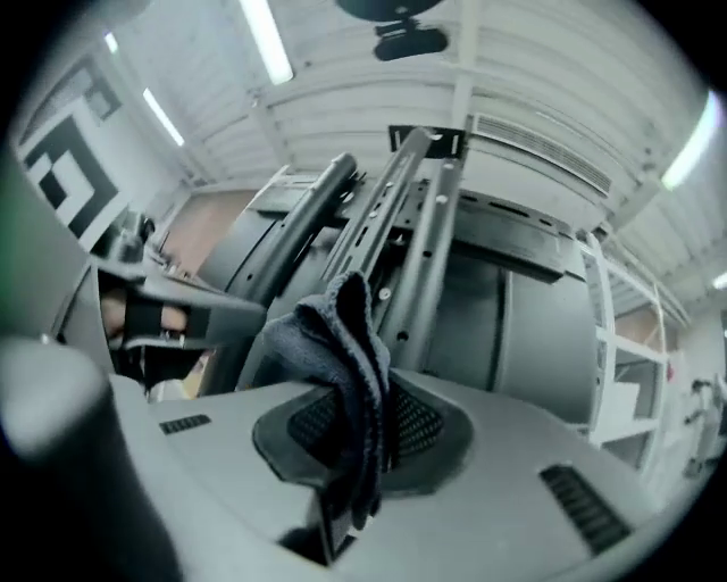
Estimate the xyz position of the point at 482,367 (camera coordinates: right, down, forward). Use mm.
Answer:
(177, 122, 223)

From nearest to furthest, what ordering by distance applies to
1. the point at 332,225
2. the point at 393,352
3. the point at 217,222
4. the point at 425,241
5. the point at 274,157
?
the point at 393,352 → the point at 425,241 → the point at 332,225 → the point at 274,157 → the point at 217,222

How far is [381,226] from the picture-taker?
26.3 cm

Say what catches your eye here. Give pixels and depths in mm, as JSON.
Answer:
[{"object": "dark blue cloth", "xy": [339, 342], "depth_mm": 73}]

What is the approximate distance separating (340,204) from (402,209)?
12.3 centimetres

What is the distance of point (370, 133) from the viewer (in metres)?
1.38

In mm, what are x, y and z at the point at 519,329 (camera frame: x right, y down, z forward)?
(261, 70, 234)

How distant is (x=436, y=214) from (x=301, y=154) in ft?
8.44

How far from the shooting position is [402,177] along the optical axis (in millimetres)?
309

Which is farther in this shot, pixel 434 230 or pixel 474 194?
pixel 474 194

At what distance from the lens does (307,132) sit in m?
1.55

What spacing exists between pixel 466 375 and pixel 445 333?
7.3cm

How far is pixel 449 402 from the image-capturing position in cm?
5.7

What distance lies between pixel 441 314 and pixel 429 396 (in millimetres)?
225

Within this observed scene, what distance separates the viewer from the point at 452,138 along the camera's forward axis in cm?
40.9

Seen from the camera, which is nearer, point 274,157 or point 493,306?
point 493,306

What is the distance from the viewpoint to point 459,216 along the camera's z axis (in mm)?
248

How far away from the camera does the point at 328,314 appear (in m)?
0.07
